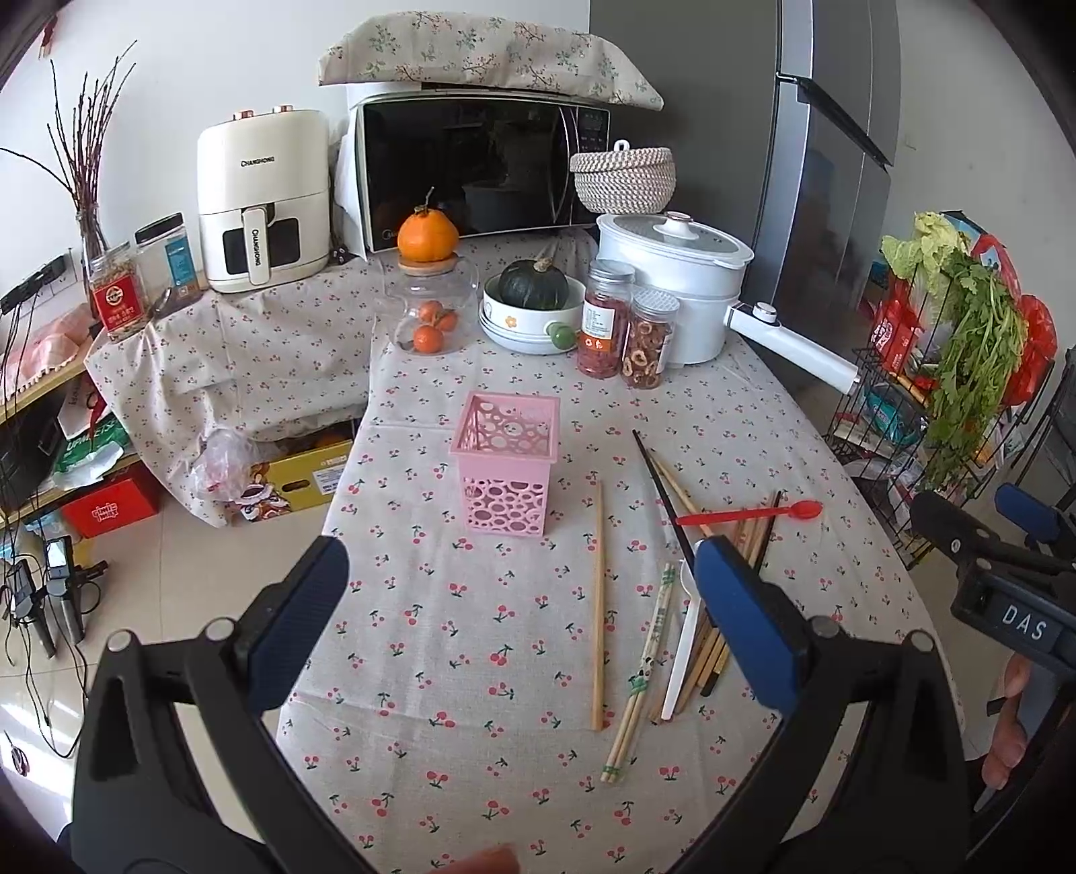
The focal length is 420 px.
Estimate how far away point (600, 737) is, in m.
0.214
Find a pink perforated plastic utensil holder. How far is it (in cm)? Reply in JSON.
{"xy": [508, 468], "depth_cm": 29.7}
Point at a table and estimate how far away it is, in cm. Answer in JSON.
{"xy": [431, 377], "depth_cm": 52.2}
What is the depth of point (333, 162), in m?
0.555
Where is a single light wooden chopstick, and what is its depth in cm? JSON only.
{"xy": [597, 606], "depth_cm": 29.2}
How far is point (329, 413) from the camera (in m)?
0.685
